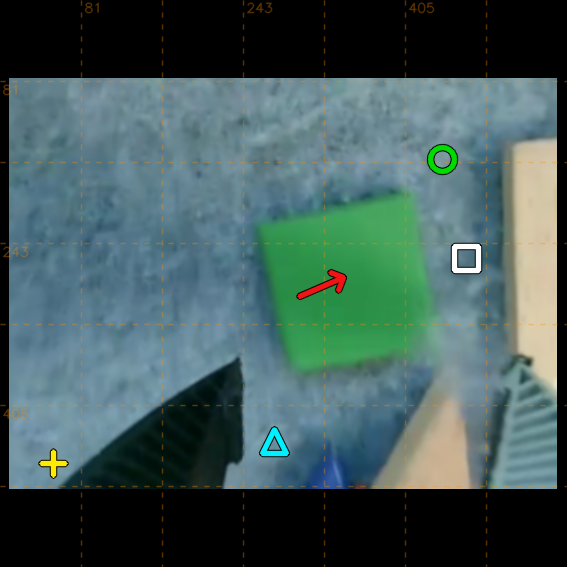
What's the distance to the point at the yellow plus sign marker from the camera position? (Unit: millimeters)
163mm
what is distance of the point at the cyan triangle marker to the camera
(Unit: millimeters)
159mm
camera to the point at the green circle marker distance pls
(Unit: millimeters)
143mm
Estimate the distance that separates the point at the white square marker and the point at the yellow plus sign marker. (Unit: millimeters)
117mm
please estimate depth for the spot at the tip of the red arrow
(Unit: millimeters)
140mm
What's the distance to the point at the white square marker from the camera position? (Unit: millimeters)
147mm
